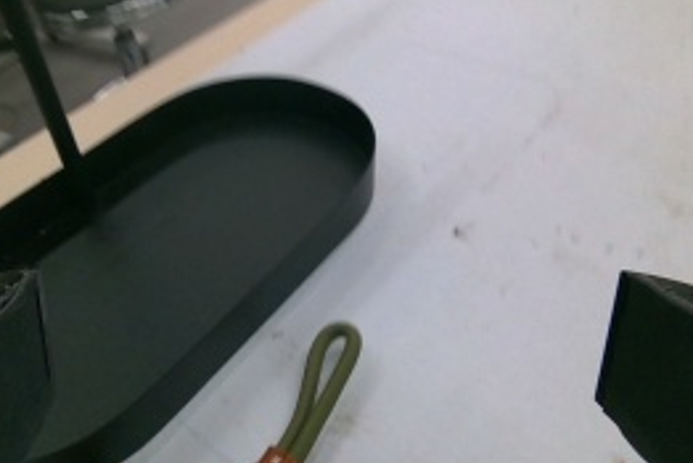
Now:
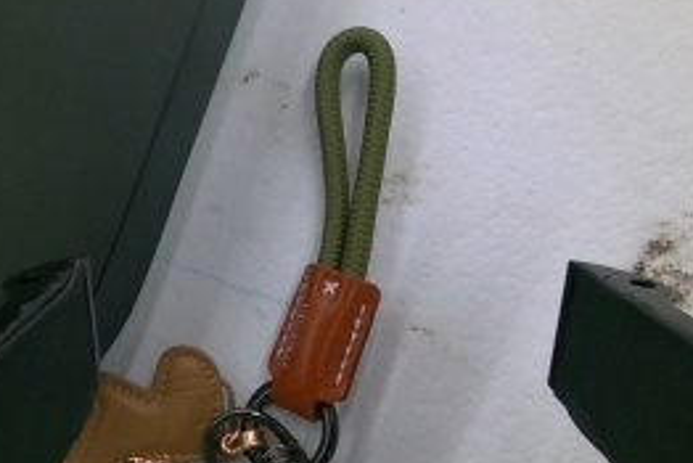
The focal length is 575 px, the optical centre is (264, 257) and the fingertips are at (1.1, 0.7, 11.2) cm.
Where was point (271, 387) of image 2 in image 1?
out of view
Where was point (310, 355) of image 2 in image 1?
out of view
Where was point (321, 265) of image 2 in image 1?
[276, 448]
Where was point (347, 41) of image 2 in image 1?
[338, 327]
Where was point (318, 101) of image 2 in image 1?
[309, 356]
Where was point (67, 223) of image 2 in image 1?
[131, 379]
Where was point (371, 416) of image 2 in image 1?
out of view
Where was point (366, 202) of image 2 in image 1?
[318, 416]
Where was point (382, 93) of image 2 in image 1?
[348, 359]
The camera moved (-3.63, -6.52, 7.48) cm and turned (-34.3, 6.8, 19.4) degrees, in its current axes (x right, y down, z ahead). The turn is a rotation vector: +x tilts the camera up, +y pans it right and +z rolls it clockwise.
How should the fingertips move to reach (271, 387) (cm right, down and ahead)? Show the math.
Same point in image 1: out of view, so can't triangulate
Depth by eye: about 15.2 cm
Right of the camera = (x - centre x) * depth / focal length = (271 - 264) * 15.2 / 575 = 0.2 cm
Down from the camera = (y - centre y) * depth / focal length = (387 - 257) * 15.2 / 575 = 3.4 cm
From the fingertips = (right, down, depth) - fingertips = (0.2, 3.4, 15.2) - (1.1, 0.7, 11.2) = (-0.9, 2.7, 4.0) cm
If I closed now, would that point be between the fingertips? no
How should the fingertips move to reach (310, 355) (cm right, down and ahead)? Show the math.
Same point in image 1: out of view, so can't triangulate
Depth by eye: about 14.5 cm
Right of the camera = (x - centre x) * depth / focal length = (310 - 264) * 14.5 / 575 = 1.2 cm
Down from the camera = (y - centre y) * depth / focal length = (355 - 257) * 14.5 / 575 = 2.5 cm
From the fingertips = (right, down, depth) - fingertips = (1.2, 2.5, 14.5) - (1.1, 0.7, 11.2) = (0.1, 1.8, 3.3) cm
If I closed now, would that point be between the fingertips? no
